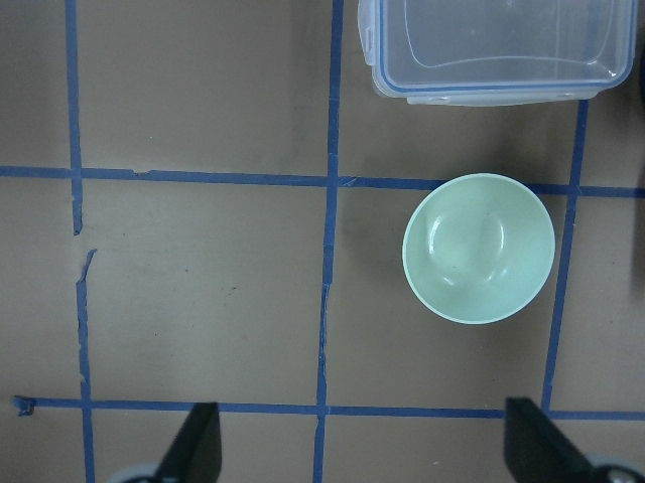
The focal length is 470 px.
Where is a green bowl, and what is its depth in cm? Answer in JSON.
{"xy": [480, 238], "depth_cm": 46.3}
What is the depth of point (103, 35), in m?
0.43
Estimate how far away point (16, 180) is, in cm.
44.7
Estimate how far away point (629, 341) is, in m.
0.49
